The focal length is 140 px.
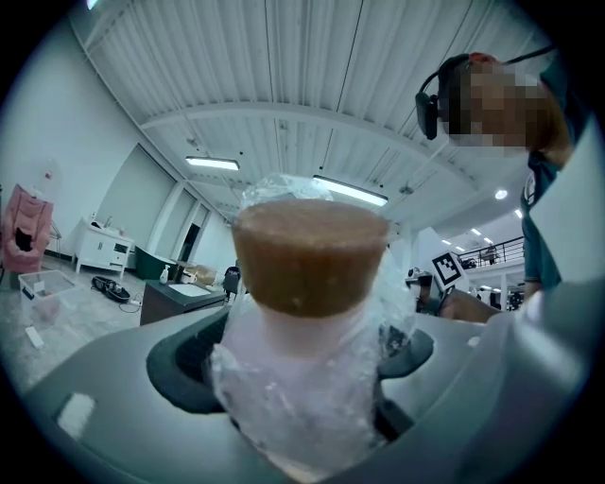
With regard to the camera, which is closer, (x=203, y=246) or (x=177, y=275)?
(x=177, y=275)

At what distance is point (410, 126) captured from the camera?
1.070 m

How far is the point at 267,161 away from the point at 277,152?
31.3 cm

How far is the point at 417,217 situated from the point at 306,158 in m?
2.607

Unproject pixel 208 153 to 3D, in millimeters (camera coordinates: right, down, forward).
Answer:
(-1694, -1622, 2162)

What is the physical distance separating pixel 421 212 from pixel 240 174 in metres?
3.912

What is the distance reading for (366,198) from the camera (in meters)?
2.052

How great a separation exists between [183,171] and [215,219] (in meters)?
2.269

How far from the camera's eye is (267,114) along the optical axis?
1.259 metres

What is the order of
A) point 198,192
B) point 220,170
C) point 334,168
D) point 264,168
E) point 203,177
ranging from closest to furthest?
point 334,168 < point 264,168 < point 220,170 < point 203,177 < point 198,192

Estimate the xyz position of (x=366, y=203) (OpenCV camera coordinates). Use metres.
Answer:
(1.373, -0.753, 2.728)

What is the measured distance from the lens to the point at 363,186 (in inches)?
89.96

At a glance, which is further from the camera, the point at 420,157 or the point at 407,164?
the point at 407,164

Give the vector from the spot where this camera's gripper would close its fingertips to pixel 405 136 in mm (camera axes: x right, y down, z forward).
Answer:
(1210, -1252, 1096)

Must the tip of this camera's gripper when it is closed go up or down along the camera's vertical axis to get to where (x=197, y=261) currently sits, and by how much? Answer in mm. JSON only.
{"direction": "down", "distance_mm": 674}

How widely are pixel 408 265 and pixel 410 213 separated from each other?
1076 mm

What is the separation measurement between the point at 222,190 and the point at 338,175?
3.277 meters

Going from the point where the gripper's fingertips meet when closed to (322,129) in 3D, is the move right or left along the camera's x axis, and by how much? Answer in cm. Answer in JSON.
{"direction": "right", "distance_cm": 28.4}

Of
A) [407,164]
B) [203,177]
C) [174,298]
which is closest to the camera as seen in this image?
[174,298]

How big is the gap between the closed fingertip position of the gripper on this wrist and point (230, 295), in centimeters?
431.9

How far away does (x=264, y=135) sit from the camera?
1780 millimetres

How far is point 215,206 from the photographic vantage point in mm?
4608

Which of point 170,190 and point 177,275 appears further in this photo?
point 170,190

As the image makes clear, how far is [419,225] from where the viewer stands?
266.1 centimetres

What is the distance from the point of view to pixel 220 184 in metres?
3.238

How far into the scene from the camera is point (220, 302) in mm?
1486

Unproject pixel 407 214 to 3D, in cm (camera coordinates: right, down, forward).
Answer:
(230.0, -55.7, 258.3)
